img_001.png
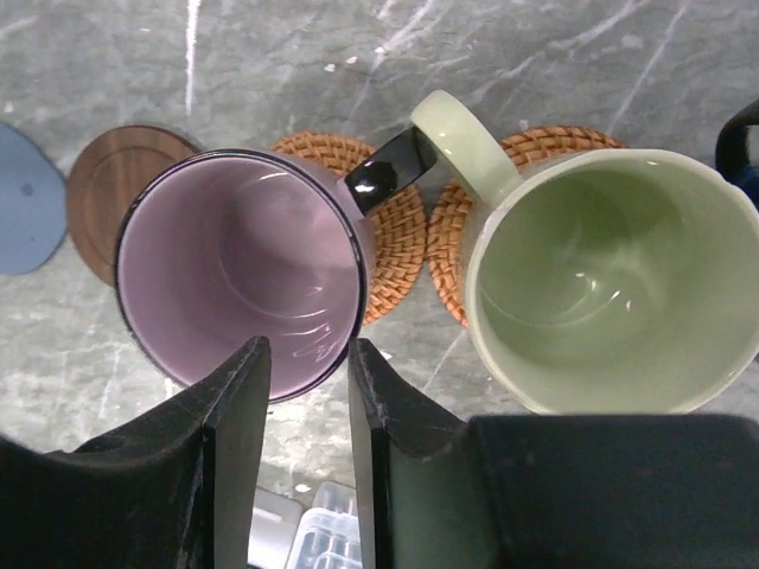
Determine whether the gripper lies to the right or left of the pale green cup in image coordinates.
Left.
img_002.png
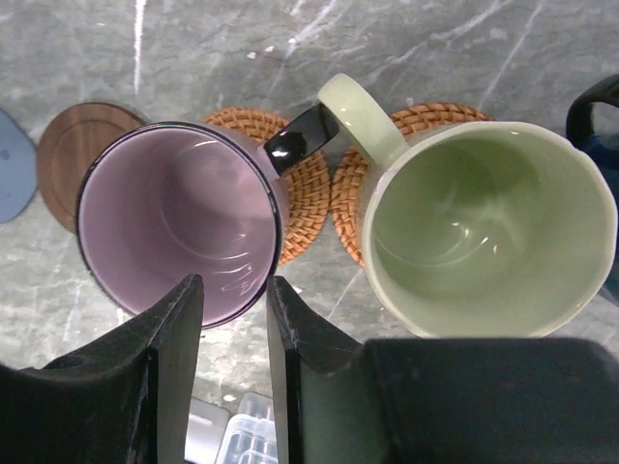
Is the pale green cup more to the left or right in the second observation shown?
Right.
